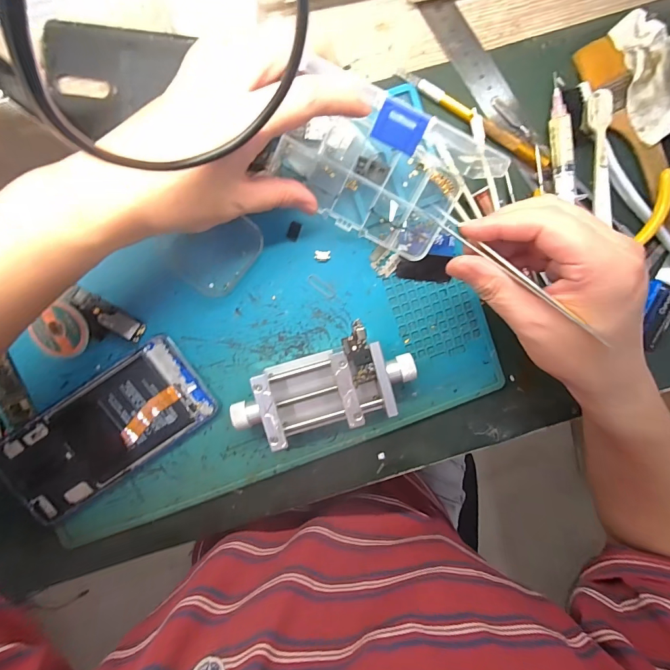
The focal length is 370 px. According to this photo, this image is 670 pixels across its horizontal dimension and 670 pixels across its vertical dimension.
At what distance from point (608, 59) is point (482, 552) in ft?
4.04

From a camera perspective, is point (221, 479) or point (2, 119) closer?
point (2, 119)

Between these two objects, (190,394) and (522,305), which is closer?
(522,305)

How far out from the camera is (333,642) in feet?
0.76

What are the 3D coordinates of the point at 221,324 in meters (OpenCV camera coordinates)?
(-0.088, -0.008, 0.286)

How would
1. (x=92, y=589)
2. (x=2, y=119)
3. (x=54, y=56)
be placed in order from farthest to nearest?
1. (x=92, y=589)
2. (x=54, y=56)
3. (x=2, y=119)

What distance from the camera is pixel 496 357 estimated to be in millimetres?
302

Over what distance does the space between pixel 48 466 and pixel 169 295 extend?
15.7cm

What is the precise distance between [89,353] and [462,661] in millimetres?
320

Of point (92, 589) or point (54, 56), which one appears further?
point (92, 589)

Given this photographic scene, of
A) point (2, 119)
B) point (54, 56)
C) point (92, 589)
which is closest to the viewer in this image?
point (2, 119)

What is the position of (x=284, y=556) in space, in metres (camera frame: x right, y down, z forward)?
(-0.040, 0.177, 0.293)

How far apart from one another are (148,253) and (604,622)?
425 millimetres

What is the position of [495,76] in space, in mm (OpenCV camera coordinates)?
(123, -198, 282)

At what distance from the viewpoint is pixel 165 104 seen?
0.20 meters

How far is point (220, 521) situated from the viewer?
0.30 meters

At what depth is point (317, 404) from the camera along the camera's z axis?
0.29 m

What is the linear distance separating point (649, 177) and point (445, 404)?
0.787ft

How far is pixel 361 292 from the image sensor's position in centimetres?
29.0

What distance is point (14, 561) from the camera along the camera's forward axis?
28.8cm

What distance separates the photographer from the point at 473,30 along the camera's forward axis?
279mm

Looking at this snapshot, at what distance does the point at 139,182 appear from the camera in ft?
0.61

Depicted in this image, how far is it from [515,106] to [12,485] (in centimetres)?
48.1
